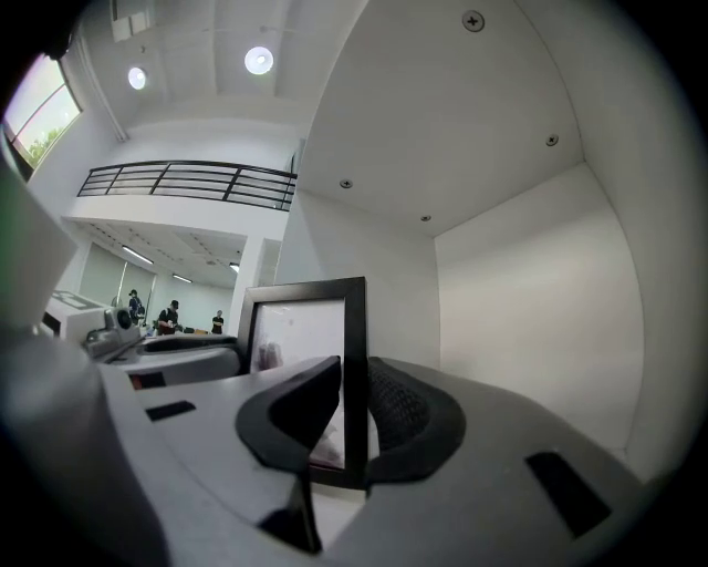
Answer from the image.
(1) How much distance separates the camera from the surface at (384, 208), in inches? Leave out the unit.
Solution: 8.7
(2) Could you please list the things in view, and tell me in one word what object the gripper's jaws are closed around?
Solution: Frame
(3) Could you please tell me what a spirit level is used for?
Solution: A spirit level is used to check whether a surface is perfectly horizontal or vertical.
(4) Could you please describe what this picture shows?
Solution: A gripper with black fingertips holds the edge of a black-framed picture beside a white panelled compartment, with a bright room, a balcony railing and a few people in the background.
